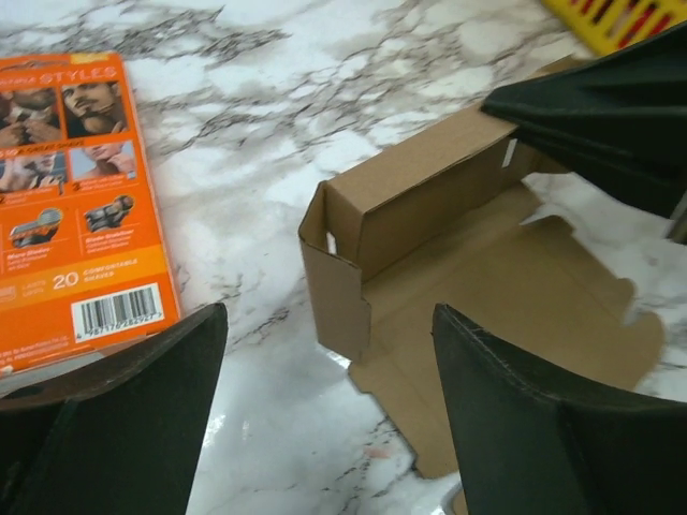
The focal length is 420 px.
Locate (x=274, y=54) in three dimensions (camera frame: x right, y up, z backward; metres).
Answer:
(-0.053, 0.153, -0.306)

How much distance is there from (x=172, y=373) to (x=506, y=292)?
7.53 inches

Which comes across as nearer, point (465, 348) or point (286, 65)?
point (465, 348)

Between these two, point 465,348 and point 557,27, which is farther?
point 557,27

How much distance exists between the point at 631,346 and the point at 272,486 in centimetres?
20.7

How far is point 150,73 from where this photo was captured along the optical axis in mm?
279

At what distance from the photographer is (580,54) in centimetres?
36.9

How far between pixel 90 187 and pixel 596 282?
284 mm

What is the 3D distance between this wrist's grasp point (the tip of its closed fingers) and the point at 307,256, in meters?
0.024

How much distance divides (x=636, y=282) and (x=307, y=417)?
219 mm

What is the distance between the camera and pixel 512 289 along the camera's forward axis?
0.789 ft

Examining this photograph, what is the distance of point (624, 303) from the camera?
0.247 metres

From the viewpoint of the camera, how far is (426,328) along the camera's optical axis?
8.73 inches

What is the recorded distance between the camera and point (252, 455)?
185 mm

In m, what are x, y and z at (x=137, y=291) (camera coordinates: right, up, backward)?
(-0.092, -0.013, -0.185)

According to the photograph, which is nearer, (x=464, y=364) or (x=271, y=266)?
(x=464, y=364)

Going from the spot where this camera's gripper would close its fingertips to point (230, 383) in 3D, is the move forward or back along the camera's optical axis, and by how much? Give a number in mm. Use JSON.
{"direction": "forward", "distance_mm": 48}

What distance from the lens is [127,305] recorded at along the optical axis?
0.596ft

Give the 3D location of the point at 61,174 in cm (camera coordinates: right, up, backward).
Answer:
(-14.1, 4.4, -20.6)

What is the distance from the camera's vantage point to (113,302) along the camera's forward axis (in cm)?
18.1

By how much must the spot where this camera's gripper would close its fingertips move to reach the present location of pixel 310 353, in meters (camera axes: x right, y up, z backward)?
(-0.011, -0.027, -0.060)

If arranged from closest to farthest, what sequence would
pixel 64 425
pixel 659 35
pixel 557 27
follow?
1. pixel 64 425
2. pixel 659 35
3. pixel 557 27

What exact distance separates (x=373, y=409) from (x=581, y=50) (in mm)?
368

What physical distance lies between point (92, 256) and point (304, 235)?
0.344 feet

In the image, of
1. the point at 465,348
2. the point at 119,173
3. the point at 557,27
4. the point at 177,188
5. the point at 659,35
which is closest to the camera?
the point at 465,348

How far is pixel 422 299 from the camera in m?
0.230

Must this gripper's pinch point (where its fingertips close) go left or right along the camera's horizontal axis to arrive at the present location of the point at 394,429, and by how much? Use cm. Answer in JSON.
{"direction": "right", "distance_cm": 2.9}
